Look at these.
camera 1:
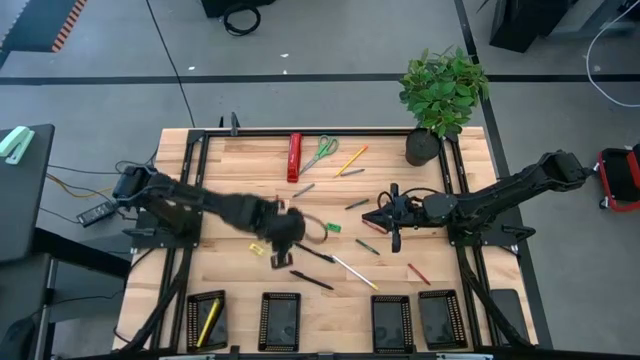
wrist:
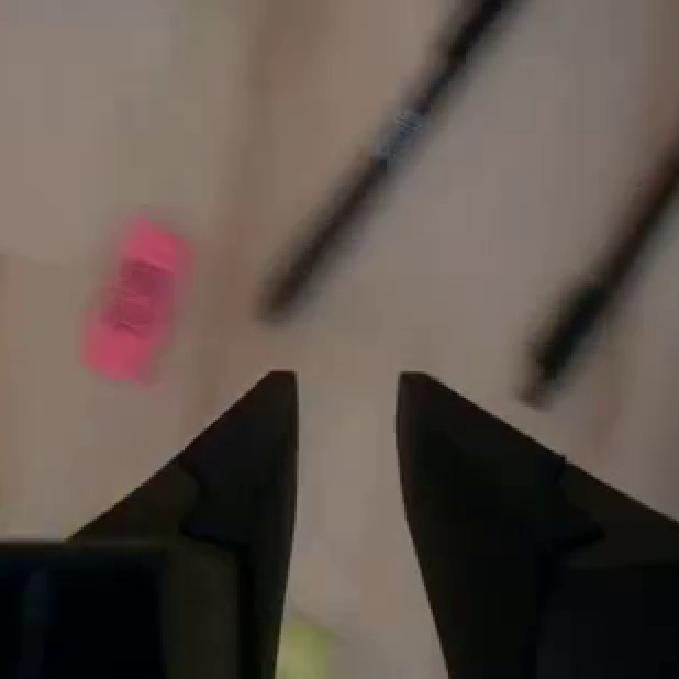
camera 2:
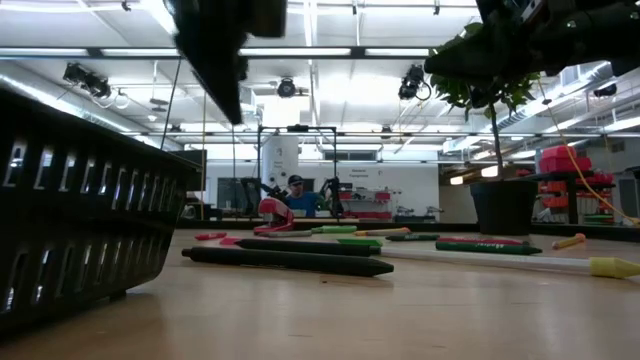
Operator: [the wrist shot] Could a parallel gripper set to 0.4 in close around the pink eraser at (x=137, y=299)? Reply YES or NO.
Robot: NO
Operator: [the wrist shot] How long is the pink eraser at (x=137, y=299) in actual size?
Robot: 2.0 in
